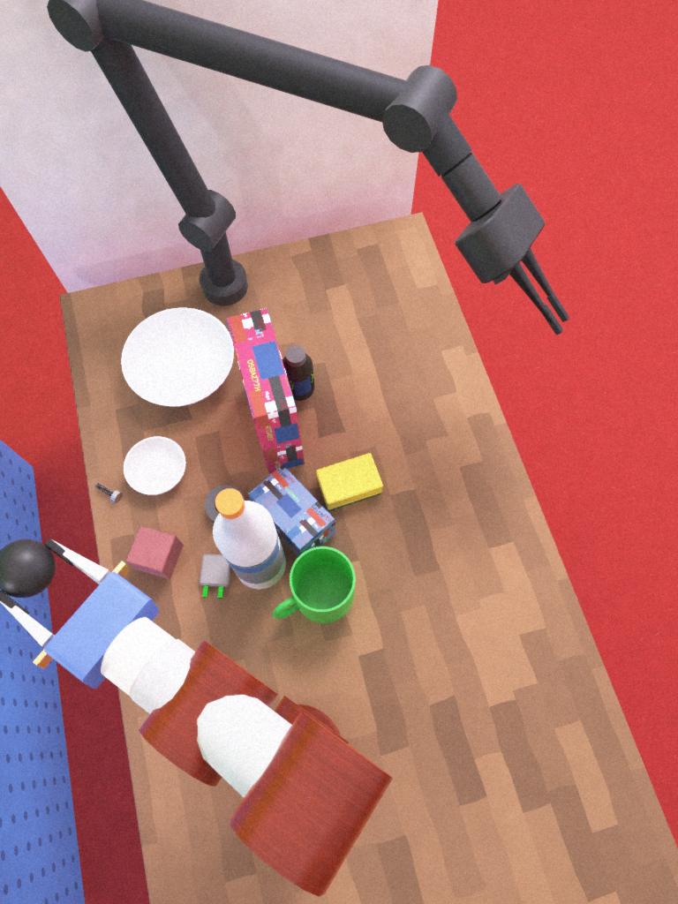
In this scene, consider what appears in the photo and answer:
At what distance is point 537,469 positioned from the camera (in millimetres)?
1786

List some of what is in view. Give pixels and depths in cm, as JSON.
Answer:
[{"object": "bottle", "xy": [248, 540], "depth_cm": 82.5}, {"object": "block", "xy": [154, 553], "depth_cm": 98.6}]

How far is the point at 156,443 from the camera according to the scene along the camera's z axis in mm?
1089

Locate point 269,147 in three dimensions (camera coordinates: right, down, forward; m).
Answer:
(-0.114, -0.498, 1.141)

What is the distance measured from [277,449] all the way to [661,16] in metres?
2.374

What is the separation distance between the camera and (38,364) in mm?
1912

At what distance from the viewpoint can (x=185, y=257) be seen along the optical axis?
1.326 meters

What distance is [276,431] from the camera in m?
0.952

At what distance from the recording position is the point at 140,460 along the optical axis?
108.9 centimetres

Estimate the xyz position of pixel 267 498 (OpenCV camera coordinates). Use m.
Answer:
(-0.103, 0.066, 0.993)

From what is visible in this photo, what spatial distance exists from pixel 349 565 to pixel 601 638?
3.142ft

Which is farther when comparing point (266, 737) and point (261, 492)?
point (261, 492)

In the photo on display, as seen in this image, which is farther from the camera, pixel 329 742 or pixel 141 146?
pixel 141 146

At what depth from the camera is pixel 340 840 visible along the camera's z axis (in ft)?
1.768

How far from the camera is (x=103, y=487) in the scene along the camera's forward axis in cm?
106.8

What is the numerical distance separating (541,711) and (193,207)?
2.835ft

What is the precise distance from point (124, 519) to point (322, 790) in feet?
2.070

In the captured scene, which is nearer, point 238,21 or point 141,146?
point 238,21
